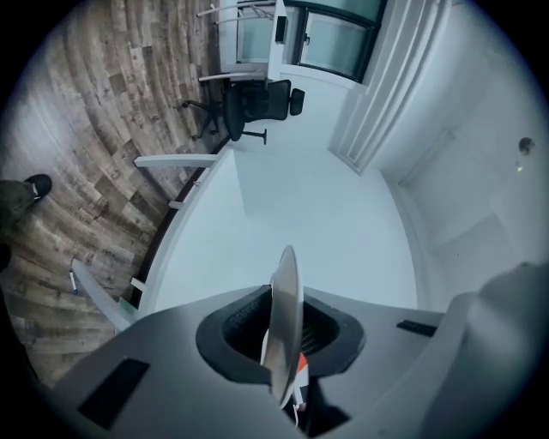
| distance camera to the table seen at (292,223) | 105.1 centimetres |
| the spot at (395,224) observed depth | 115.0 centimetres |
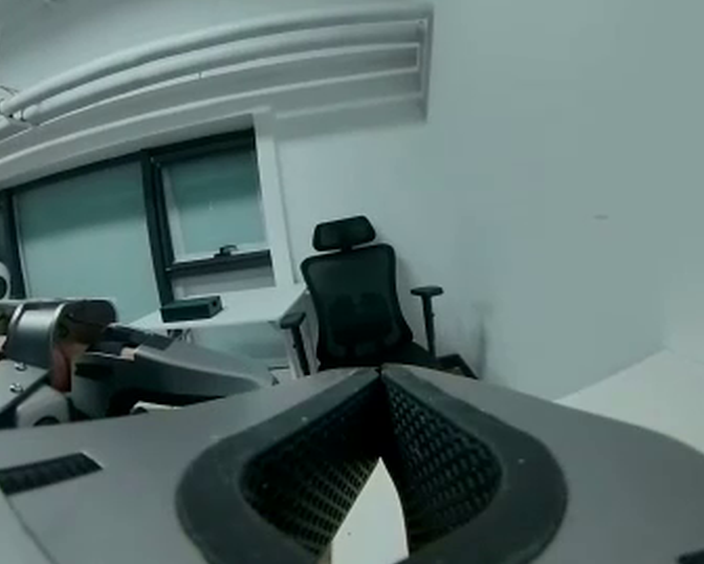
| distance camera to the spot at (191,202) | 208.3 centimetres |
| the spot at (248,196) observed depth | 207.5 centimetres |
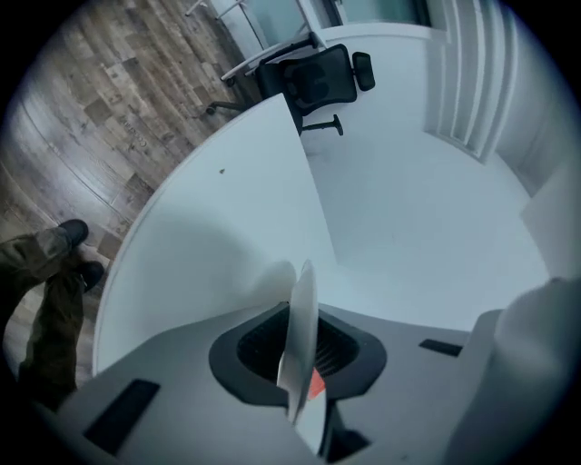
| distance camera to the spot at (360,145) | 100.1 centimetres |
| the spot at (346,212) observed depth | 71.6 centimetres |
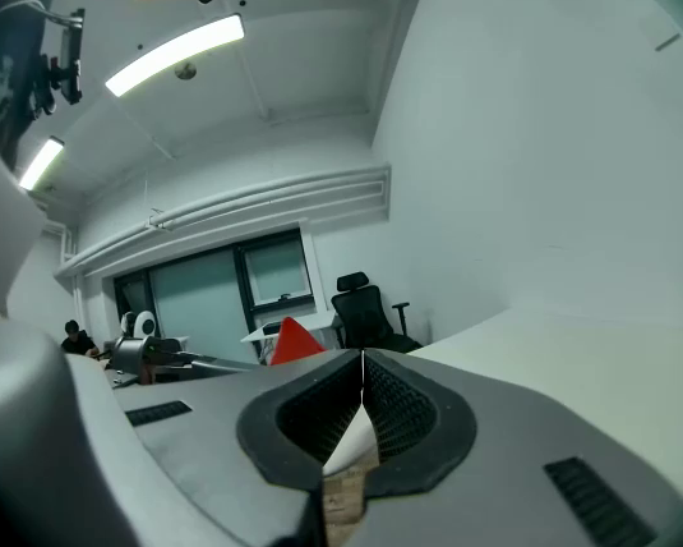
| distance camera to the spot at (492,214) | 68.5 centimetres |
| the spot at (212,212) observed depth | 176.0 centimetres |
